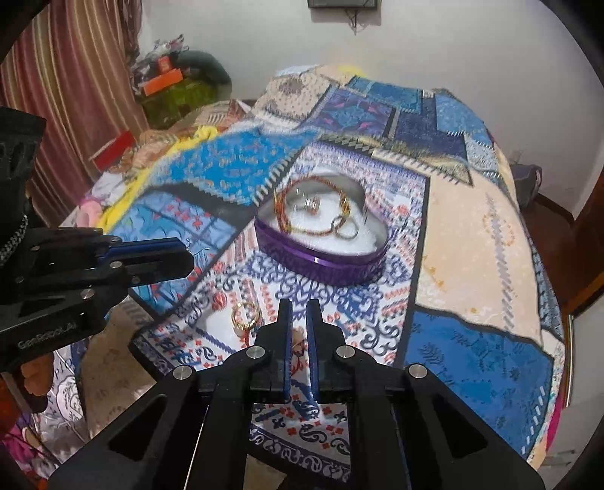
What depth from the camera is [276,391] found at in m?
0.063

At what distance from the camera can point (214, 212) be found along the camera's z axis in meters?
0.236

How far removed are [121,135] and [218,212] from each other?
1239 mm

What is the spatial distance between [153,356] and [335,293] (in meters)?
0.138

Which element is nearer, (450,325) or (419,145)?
(450,325)

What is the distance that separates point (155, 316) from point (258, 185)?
0.181 metres

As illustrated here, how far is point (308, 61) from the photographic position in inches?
44.32

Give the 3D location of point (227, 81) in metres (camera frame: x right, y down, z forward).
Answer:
(-0.508, -1.281, 1.390)

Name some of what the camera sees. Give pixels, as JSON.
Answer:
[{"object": "striped red-brown curtain", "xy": [76, 94]}]

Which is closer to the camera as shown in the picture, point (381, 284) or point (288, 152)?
point (381, 284)

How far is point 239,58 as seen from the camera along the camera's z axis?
4.009ft

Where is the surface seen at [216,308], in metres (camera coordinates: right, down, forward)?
(-0.057, 0.044, 0.163)

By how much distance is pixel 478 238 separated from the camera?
19.6cm

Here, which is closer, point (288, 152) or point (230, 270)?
point (230, 270)

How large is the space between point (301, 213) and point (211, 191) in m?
0.133

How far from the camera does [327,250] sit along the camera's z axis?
14.9 cm

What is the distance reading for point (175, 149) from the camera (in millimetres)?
561

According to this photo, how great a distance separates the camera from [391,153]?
0.952 ft
